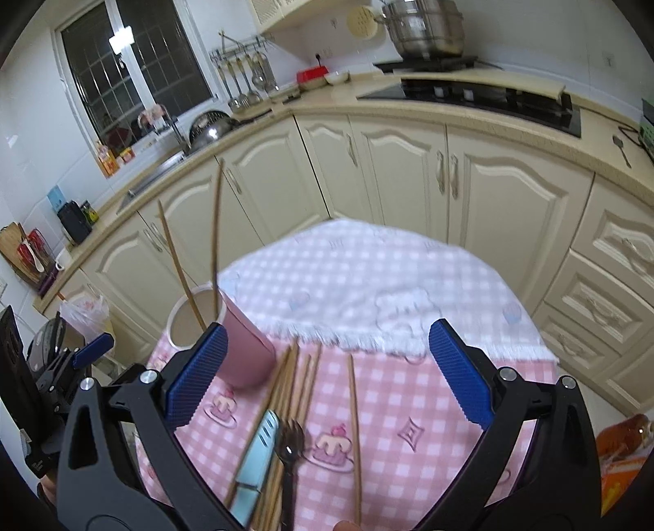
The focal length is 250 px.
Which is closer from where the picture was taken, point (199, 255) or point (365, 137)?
point (365, 137)

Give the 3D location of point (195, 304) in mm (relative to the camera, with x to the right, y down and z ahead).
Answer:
(-150, 59, 250)

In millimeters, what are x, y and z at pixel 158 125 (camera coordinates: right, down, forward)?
(-992, -735, 1082)

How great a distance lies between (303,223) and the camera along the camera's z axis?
1.47 m

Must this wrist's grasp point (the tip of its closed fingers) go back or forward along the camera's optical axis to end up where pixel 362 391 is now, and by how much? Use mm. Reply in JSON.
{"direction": "forward", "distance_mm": 103}

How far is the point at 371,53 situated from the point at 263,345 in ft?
5.02

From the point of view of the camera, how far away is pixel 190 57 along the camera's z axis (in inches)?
43.19

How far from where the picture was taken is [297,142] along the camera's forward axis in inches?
47.40

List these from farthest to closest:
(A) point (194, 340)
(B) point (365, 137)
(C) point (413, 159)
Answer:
(B) point (365, 137) > (C) point (413, 159) > (A) point (194, 340)

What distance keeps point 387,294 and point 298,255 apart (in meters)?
0.17

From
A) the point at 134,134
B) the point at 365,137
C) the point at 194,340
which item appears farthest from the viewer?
the point at 134,134

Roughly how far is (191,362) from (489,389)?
102 millimetres

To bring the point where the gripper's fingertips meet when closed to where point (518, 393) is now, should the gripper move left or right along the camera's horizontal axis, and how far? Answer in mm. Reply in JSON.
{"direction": "right", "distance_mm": 58}

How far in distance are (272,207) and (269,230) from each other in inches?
5.14

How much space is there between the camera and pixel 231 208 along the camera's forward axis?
1.15 metres

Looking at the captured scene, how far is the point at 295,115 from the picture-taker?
1099 millimetres

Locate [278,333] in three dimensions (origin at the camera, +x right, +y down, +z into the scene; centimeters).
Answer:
(-6.5, 10.5, 30.9)

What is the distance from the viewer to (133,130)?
111.4 centimetres

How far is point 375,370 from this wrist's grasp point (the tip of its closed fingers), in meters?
0.15

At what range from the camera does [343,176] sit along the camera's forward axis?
3.752 ft

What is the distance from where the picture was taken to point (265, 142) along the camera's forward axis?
1.11 meters

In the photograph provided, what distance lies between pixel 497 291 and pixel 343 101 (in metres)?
0.88

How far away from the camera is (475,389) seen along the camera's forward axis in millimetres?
66

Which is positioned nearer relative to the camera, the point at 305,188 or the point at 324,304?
the point at 324,304

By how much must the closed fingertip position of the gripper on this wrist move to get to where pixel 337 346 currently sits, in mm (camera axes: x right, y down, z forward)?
(8, 74, 149)

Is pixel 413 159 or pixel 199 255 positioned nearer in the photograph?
pixel 413 159

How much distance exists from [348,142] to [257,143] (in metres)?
0.45
